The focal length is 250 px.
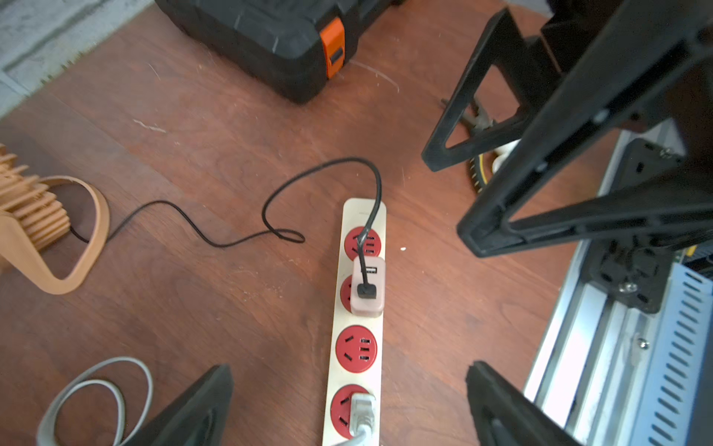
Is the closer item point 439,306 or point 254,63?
point 439,306

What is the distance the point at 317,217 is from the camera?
11.17 inches

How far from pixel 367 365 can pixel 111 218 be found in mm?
322

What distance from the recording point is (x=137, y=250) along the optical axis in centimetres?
27.5

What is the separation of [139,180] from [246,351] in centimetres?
23.5

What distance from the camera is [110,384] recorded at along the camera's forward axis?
231mm

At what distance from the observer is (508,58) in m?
0.14

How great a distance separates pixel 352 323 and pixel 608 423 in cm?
24.7

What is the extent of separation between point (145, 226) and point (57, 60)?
31.9 cm

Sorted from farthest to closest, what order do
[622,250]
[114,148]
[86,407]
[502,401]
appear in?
[114,148], [622,250], [86,407], [502,401]

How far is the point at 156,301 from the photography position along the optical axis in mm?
257

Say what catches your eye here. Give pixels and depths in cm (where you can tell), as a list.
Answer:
- thin black cord (192, 223)
- white plug (362, 413): 19.5 cm
- pink USB adapter (368, 305): 20.0 cm

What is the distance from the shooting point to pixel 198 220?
0.934 ft

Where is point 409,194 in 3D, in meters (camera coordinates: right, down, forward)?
(0.068, -0.037, 0.292)

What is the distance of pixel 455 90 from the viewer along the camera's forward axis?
0.13 m

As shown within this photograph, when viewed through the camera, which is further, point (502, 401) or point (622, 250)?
point (622, 250)

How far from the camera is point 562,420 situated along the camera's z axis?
0.23 meters

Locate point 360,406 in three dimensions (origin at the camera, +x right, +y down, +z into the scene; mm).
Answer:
(7, 131, 197)
